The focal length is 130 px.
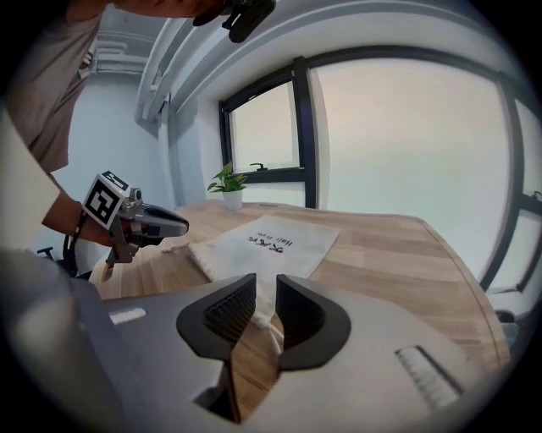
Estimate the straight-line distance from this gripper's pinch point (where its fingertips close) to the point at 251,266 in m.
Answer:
0.108

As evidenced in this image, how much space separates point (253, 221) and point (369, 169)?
0.766m

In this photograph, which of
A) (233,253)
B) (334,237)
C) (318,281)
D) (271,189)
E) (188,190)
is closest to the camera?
(318,281)

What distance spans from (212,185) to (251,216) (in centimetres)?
28.9

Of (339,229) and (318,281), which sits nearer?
(318,281)

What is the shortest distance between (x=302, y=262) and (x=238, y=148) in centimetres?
128.3

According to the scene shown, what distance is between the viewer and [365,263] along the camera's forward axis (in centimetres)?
18.5

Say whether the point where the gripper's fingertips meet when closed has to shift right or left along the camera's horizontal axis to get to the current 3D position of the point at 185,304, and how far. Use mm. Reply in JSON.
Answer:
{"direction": "left", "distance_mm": 44}

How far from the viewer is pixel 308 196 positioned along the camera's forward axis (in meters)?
0.855

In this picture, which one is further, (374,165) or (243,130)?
(243,130)

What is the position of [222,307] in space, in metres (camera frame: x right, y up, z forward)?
(-0.031, -0.060, 0.068)

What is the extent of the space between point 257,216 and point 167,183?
5.028 ft

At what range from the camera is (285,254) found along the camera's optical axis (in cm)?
23.4

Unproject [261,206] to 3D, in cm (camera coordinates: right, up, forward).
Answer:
(-4.9, 3.5, 64.2)

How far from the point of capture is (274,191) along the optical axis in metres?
1.054

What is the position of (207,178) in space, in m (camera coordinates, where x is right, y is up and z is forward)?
(-0.612, 0.347, 1.145)

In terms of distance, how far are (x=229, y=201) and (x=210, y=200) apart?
19.25 inches

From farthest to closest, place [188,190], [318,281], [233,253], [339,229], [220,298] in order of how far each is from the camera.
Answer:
[188,190]
[339,229]
[233,253]
[318,281]
[220,298]

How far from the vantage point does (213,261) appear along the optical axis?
21.5 centimetres

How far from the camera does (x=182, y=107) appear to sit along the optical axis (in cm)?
109.8

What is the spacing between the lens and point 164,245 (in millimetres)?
297

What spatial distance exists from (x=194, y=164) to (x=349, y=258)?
4.747 ft

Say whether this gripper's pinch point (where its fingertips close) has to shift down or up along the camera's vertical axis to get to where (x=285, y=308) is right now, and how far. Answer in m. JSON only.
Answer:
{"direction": "down", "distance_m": 0.021}

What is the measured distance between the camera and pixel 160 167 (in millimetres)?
1278

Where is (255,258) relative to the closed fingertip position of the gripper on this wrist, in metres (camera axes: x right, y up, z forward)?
(-0.022, -0.029, 0.120)

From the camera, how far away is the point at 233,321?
0.252 feet
